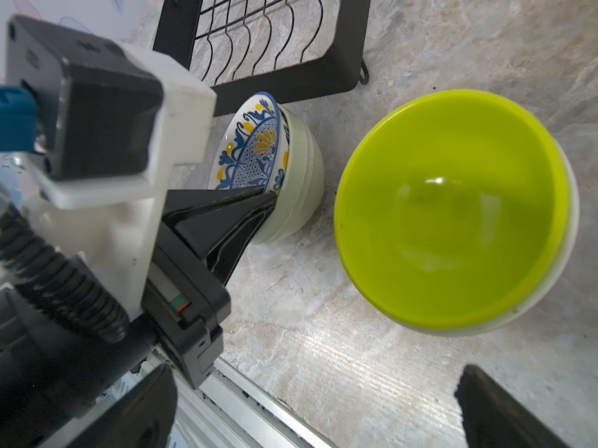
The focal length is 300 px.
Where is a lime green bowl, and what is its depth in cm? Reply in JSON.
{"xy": [450, 217], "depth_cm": 18.9}
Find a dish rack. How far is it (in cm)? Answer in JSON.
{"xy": [263, 20], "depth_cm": 38.9}
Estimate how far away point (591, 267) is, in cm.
18.1
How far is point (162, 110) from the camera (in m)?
0.091
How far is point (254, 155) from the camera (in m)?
0.284
